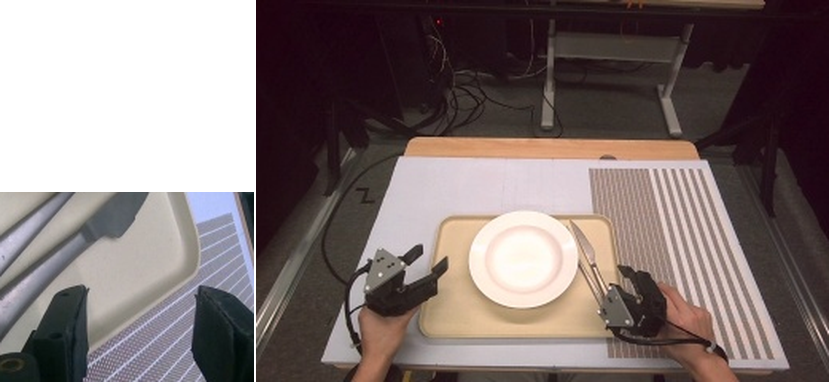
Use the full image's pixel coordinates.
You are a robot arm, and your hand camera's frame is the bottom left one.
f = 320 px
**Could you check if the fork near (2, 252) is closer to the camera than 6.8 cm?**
no

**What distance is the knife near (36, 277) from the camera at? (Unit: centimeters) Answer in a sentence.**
Looking through the camera, the knife near (36, 277) is about 14 cm away.

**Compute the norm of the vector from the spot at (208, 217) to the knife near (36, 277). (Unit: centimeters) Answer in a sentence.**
The actual distance between the spot at (208, 217) and the knife near (36, 277) is close to 24 cm.

